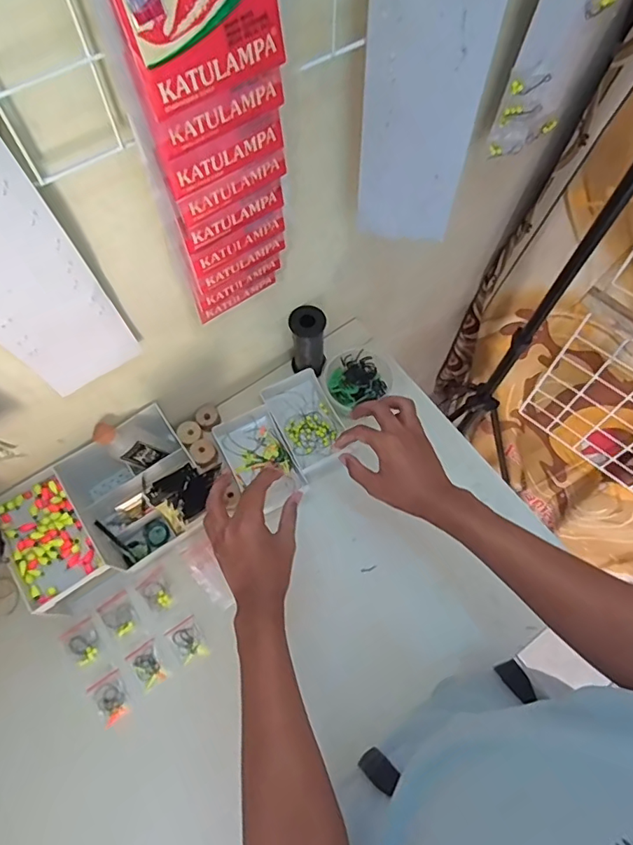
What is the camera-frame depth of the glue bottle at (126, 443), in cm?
63.3
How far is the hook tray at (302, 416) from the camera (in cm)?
72.2
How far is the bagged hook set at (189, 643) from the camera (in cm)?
62.2
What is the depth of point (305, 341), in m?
0.691
